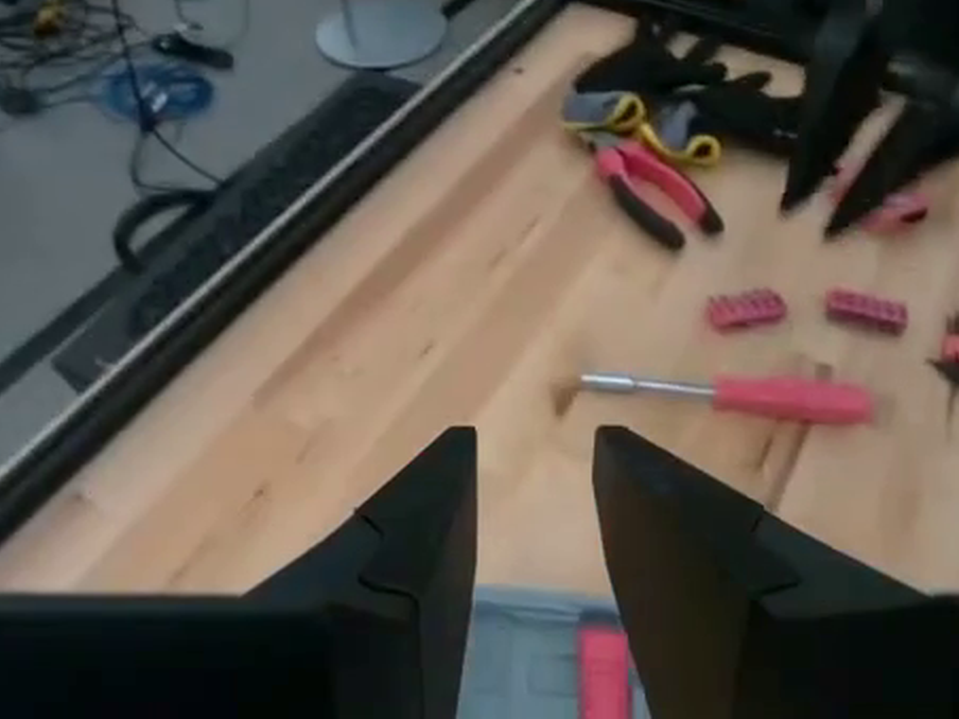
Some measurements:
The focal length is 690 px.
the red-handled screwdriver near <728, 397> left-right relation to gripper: Right.
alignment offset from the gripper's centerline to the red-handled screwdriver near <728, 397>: Right by 13.8 cm and down by 11.6 cm.
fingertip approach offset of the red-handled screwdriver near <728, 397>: 28.2 cm.
